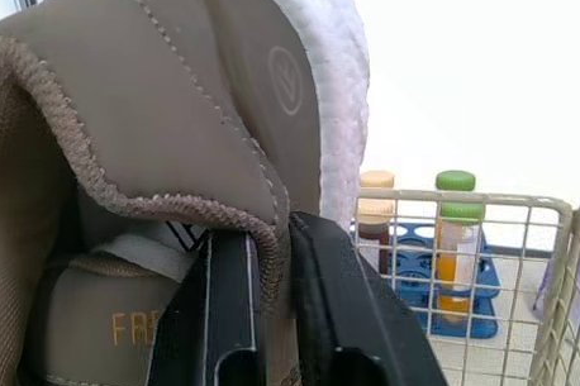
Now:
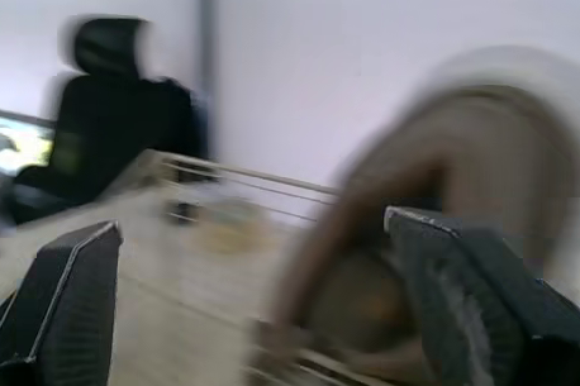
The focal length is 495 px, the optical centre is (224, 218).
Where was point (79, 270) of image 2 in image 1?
on the gripper
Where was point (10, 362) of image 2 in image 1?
on the gripper
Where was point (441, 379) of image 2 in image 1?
on the gripper
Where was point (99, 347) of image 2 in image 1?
on the gripper
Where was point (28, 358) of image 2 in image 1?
on the gripper
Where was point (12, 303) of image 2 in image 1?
on the gripper
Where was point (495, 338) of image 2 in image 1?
on the gripper
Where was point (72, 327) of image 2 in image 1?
on the gripper
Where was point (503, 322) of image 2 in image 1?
on the gripper
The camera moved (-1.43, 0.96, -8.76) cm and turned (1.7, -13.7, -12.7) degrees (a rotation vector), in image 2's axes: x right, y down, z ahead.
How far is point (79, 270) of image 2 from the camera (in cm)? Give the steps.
In image 1: it moves with the camera, so can't triangulate
Depth ≈ 8.0 cm
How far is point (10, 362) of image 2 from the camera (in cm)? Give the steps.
In image 1: it moves with the camera, so can't triangulate
Depth ≈ 6.3 cm
